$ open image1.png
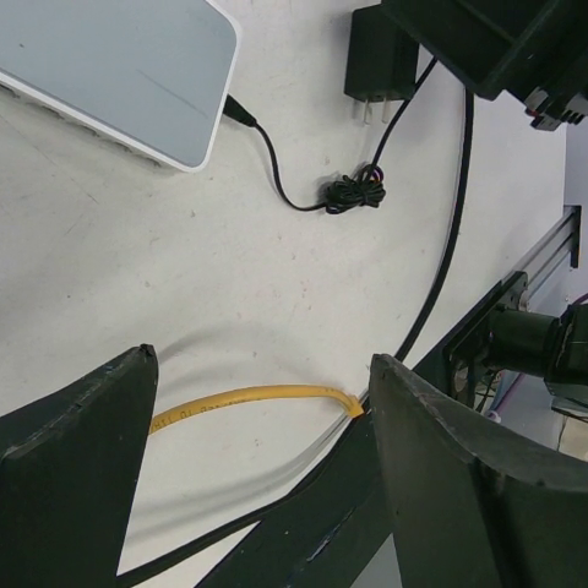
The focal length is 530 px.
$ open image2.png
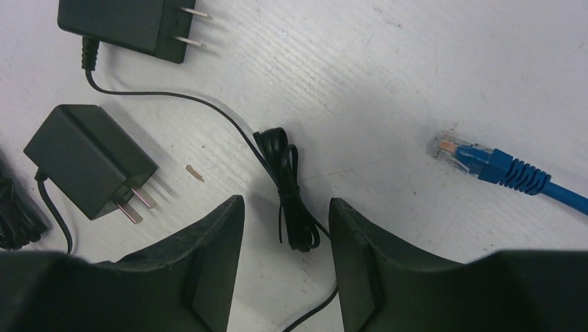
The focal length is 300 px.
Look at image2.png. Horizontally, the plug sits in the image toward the left.
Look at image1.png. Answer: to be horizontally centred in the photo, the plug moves left.
